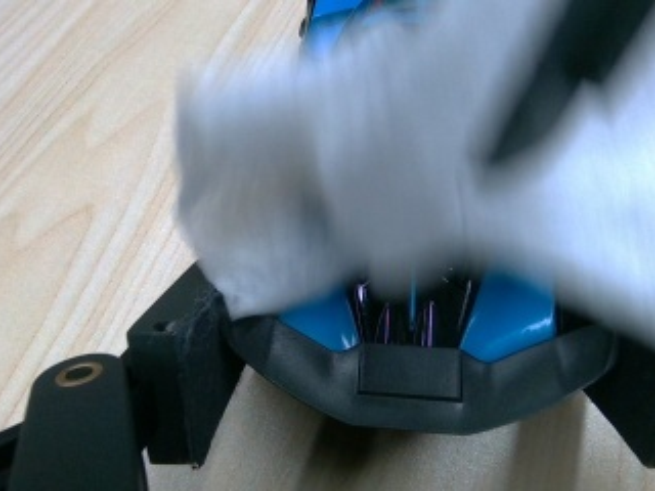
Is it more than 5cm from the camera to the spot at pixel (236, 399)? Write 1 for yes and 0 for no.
1
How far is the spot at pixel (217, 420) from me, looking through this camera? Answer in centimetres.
7.6cm
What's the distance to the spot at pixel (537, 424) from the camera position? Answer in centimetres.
9.5cm
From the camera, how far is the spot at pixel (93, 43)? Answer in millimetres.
169mm
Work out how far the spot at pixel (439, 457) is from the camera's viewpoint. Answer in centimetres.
9.6cm
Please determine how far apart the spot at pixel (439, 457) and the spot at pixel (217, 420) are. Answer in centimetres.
5.0cm
